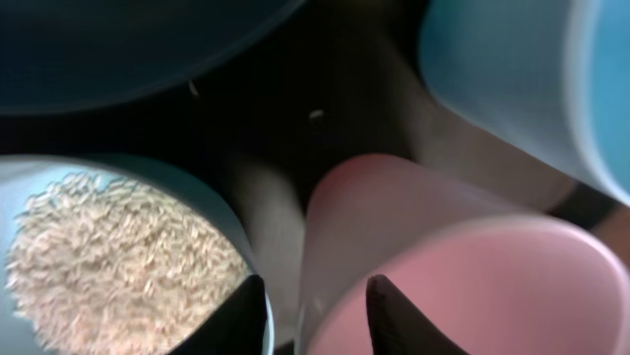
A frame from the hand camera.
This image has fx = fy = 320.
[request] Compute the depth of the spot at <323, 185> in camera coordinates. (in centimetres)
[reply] 13.4 centimetres
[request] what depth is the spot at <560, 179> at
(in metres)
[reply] 0.152 metres
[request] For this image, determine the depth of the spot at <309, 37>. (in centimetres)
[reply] 11.9 centimetres
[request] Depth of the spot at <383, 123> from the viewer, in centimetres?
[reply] 13.2 centimetres
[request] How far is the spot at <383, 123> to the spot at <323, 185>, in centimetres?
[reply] 3.6 centimetres
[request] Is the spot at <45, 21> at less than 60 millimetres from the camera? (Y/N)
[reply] N
